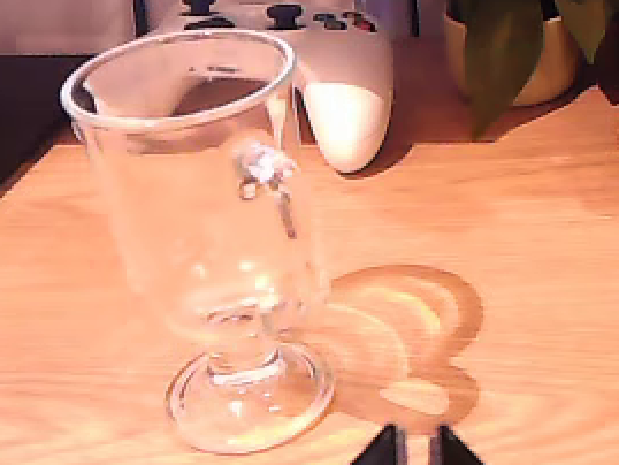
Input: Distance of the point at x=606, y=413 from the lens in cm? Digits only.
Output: 30.7
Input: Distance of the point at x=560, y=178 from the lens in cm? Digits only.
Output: 42.9
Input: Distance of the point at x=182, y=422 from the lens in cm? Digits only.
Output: 33.4
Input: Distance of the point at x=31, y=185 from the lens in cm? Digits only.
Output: 49.0
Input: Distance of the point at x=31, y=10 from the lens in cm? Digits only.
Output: 60.9
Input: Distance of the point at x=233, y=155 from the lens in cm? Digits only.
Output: 26.2
